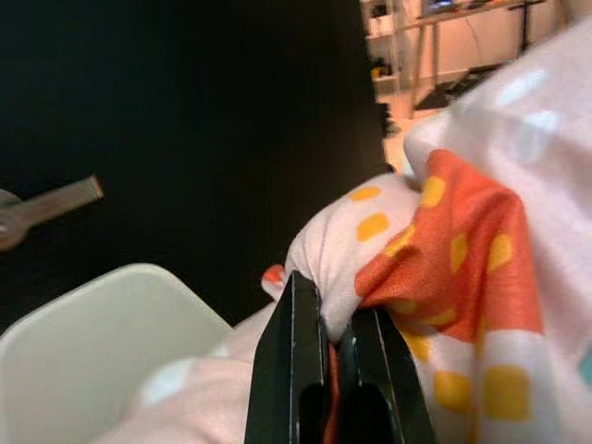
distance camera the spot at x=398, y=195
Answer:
Approximately 107 mm
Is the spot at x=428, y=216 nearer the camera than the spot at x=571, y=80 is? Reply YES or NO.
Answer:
YES
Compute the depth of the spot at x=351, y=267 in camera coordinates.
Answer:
Approximately 84 mm
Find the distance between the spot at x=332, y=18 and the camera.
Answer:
Approximately 813 mm
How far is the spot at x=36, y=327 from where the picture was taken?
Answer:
Approximately 424 mm
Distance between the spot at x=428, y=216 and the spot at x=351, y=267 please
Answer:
Approximately 20 mm
